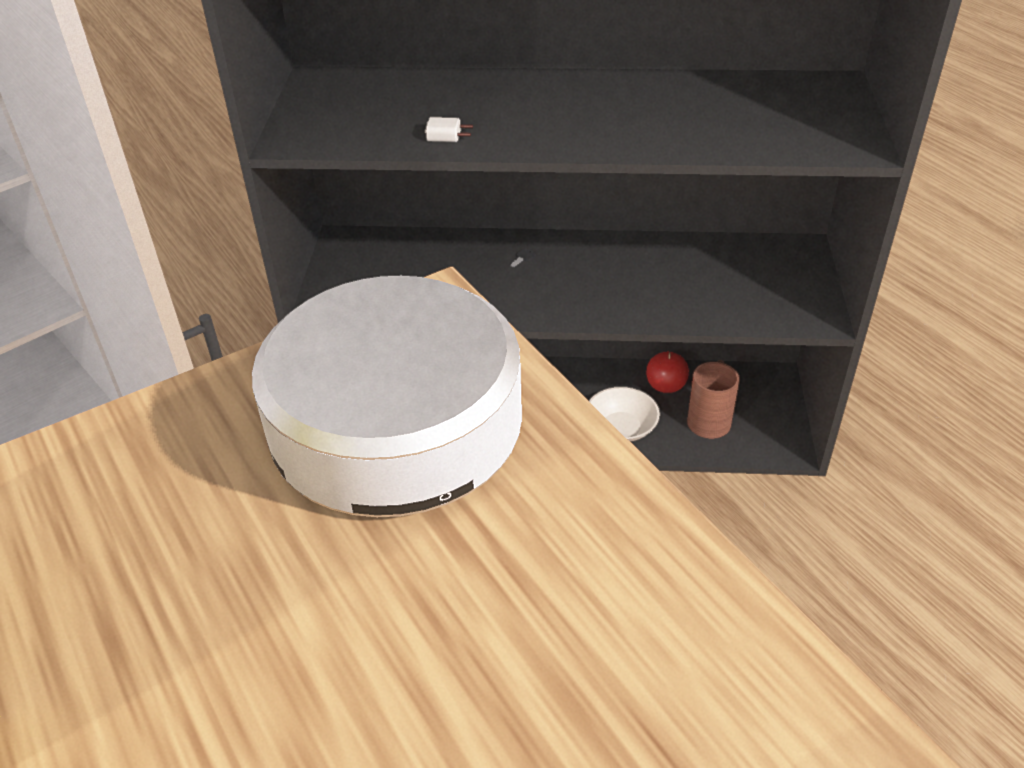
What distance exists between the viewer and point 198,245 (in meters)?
1.93

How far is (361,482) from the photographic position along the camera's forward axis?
0.30 meters

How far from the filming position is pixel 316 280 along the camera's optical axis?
141.1cm

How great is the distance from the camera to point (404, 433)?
29.2 centimetres

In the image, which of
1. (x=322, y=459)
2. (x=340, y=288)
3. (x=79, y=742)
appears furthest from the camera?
(x=340, y=288)

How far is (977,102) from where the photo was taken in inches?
89.15

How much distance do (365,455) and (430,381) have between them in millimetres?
32

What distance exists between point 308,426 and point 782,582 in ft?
3.79

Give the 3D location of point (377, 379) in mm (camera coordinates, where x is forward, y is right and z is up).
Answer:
(309, -41, 1)

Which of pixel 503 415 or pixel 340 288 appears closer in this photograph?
pixel 503 415

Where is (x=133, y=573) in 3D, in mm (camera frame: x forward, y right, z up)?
(302, -113, -57)

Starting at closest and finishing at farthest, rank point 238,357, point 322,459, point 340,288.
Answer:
point 322,459 < point 340,288 < point 238,357

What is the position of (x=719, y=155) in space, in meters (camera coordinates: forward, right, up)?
(1.149, 0.236, 0.260)

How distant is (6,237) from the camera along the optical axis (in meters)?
1.30

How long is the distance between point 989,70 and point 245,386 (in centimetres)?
246.6

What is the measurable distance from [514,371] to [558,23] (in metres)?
1.06

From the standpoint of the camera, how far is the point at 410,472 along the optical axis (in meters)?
0.30

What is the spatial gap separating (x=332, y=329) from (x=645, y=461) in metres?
0.11

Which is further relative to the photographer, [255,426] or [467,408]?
[255,426]

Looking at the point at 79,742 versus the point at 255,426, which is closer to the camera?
the point at 79,742

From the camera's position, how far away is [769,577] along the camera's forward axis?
1347mm

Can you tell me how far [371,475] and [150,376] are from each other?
2.614 ft

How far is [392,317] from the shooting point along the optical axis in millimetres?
331
